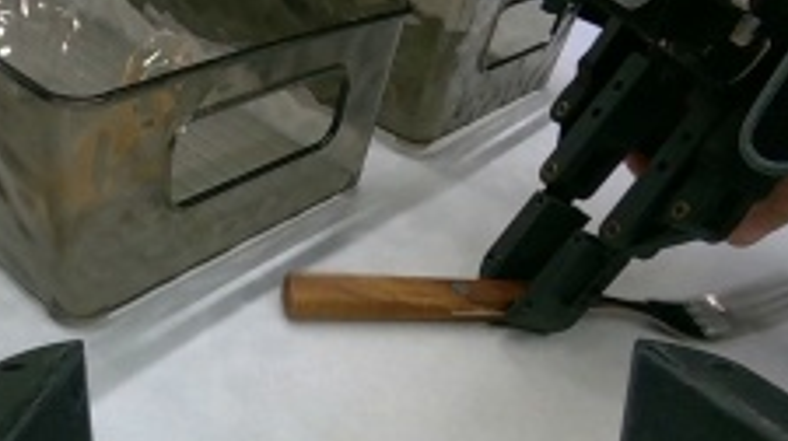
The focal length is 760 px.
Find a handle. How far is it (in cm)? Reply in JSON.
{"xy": [320, 295], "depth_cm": 25.6}
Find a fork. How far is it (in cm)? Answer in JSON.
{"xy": [712, 316], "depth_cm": 30.2}
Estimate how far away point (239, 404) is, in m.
0.224
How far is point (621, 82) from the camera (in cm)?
25.0
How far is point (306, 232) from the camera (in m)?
0.292
